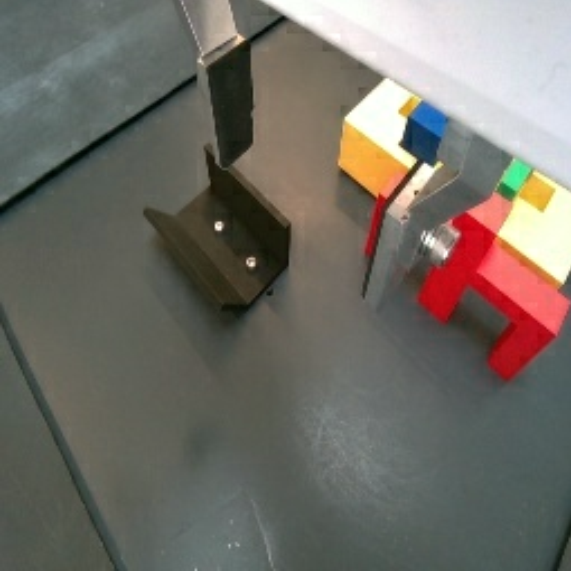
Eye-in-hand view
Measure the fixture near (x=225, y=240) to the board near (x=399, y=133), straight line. roughly 201mm
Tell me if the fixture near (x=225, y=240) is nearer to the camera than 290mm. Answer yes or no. no
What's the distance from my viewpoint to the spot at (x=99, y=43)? roughly 430mm
